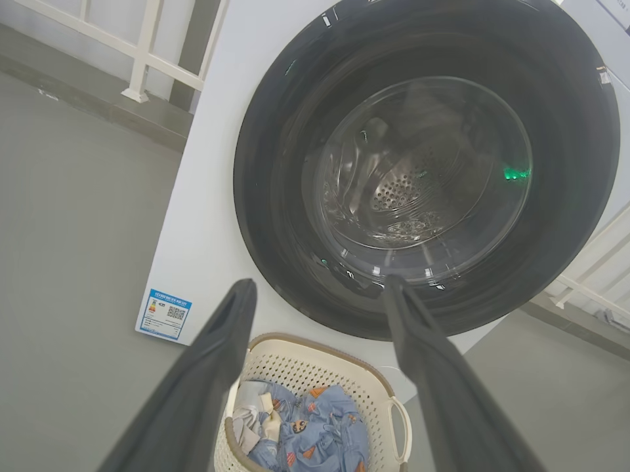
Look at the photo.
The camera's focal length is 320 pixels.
Measured from the camera, the farther of pixel (527, 289) and pixel (350, 409) is pixel (350, 409).
Of pixel (419, 68) and the small green glint at pixel (516, 173), the camera is farther from the small green glint at pixel (516, 173).
In the real scene, the small green glint at pixel (516, 173) and pixel (14, 394) are separated by 74.3 centimeters, point to point.
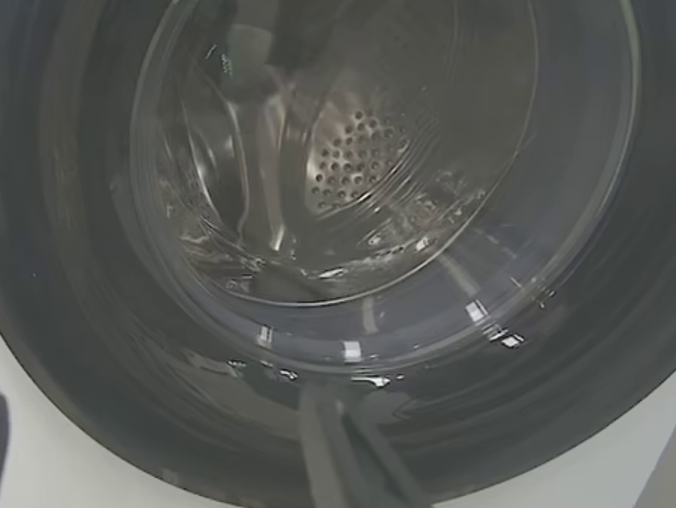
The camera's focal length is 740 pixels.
Measured from the camera, the farther of pixel (452, 187) and pixel (51, 97) is pixel (452, 187).
Of the door at pixel (54, 201) and pixel (220, 285), the camera is farther from pixel (220, 285).
In the real scene, pixel (51, 97) and pixel (194, 92) are separated by 9.0 centimeters, point to point.
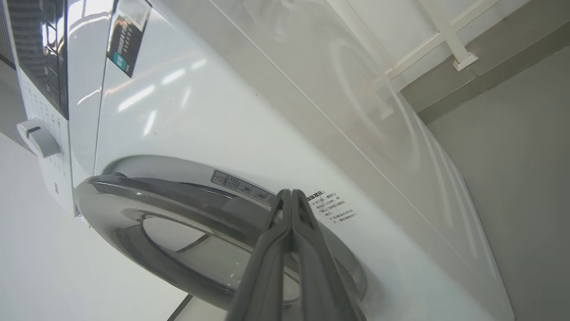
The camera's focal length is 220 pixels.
Measured from the camera, the farther of pixel (465, 191) and pixel (528, 188) is pixel (465, 191).
Of pixel (515, 94) and pixel (434, 28), the camera is farther from pixel (434, 28).
In the real scene, pixel (528, 188) and pixel (515, 94) are separated by 36.0 centimeters, point to point.
